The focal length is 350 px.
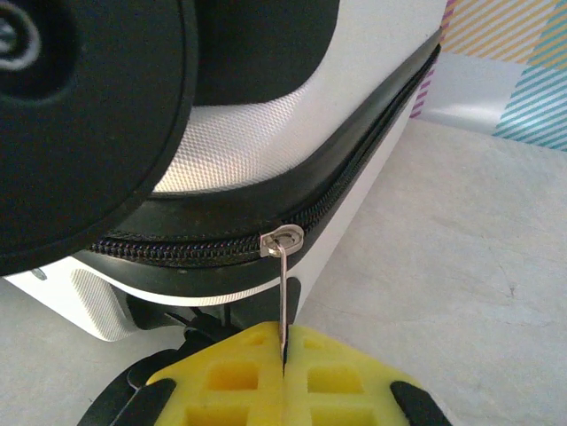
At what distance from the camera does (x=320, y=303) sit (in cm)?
23.3

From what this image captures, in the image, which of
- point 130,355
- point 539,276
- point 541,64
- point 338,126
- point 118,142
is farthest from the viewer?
point 541,64

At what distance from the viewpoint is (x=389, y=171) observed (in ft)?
1.140

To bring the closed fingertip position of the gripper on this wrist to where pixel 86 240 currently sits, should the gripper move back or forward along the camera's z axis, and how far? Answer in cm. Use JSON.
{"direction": "back", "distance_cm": 2.5}

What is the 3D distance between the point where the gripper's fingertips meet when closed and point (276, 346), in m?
0.017

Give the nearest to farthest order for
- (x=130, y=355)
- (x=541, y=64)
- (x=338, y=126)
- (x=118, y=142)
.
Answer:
1. (x=118, y=142)
2. (x=338, y=126)
3. (x=130, y=355)
4. (x=541, y=64)

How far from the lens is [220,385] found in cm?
7.1

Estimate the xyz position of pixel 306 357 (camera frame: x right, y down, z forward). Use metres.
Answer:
(0.006, 0.030, 0.072)

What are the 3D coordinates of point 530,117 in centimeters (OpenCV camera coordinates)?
(28.7, -11.0, 39.4)

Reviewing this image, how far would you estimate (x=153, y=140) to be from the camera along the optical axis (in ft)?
0.211

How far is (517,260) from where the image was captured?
0.265m

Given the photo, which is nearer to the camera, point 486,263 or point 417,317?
point 417,317

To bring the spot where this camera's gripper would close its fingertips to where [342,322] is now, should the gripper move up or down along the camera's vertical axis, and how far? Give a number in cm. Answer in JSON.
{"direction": "down", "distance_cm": 3.4}

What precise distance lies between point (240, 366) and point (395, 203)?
10.62 inches

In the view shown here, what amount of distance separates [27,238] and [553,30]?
463 millimetres

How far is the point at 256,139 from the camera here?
0.089m

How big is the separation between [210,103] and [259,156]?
1.9cm

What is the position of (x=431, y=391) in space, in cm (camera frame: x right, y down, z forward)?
(8.5, 9.9, 19.2)

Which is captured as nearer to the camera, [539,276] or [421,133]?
[539,276]

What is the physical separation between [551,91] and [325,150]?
15.41 inches

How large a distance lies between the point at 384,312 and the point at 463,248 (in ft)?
0.316

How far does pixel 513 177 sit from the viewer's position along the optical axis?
1.139 feet

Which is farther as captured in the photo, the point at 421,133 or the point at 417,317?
the point at 421,133

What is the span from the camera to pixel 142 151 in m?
0.065

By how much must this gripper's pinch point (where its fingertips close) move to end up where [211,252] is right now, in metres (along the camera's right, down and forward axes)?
(-0.020, -0.025, 0.003)

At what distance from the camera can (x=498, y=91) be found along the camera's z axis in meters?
0.392

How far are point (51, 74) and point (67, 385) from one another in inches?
7.74
